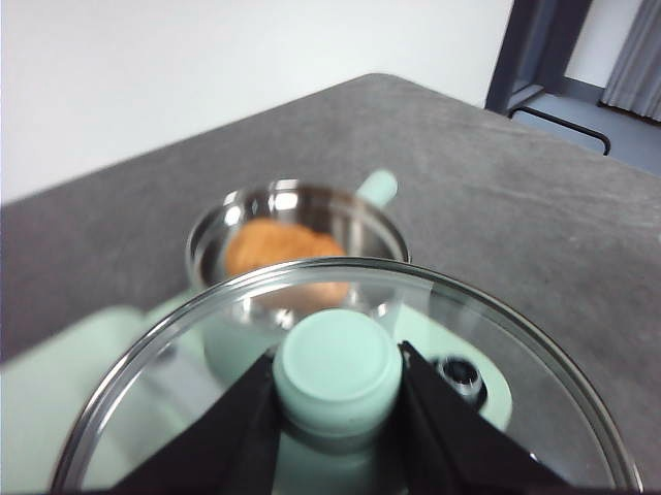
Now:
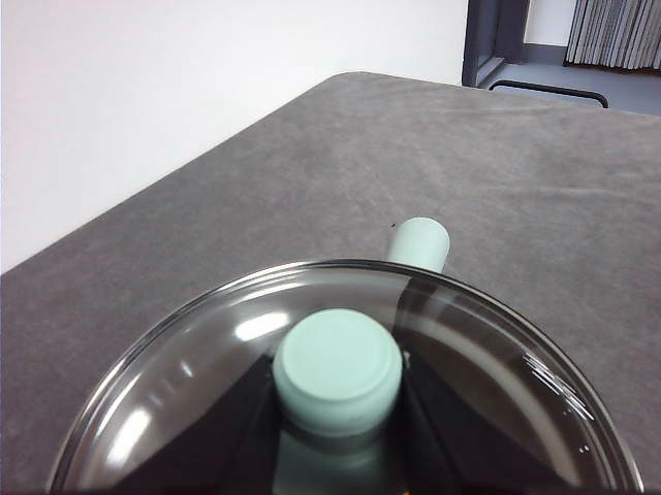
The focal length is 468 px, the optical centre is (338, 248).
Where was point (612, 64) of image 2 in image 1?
[643, 113]
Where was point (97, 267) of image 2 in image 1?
[173, 173]
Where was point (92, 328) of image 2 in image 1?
[167, 208]
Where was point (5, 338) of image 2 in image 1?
[110, 203]
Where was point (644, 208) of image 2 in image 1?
[560, 215]
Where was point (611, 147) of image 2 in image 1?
[559, 171]
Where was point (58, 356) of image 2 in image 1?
[144, 219]
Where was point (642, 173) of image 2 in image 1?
[571, 192]
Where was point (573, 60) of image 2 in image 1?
[608, 102]
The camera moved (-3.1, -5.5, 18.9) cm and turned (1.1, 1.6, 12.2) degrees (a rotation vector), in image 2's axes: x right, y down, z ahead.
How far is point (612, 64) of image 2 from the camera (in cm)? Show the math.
Same point in image 1: (643, 113)
Lens distortion: small
Without the rotation = (643, 113) rotated by (-1.1, -1.6, -12.2) degrees = (590, 66)
Parallax in x = 590 − 612 = -22 px
Pixels from centre = 590 − 338 = 252 px
Depth = (focal length × move right − pixels from centre × move ahead) / parallax = (468 × (-3.1) − 252 × 18.9) / (-22) = (-1450.8 − 4762.8) / (-22) = -6213.6 / (-22) = 282.4 cm
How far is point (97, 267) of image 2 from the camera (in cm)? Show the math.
Same point in image 1: (173, 173)
Lens distortion: small
Without the rotation = (173, 173) rotated by (-1.1, -1.6, -12.2) degrees = (147, 220)
Parallax in x = 147 − 97 = 50 px
Pixels from centre = 147 − 338 = -191 px
Depth = (focal length × move right − pixels from centre × move ahead) / parallax = (468 × (-3.1) − (-191) × 18.9) / 50 = (-1450.8 − (-3609.9)) / 50 = 2159.1 / 50 = 43.2 cm
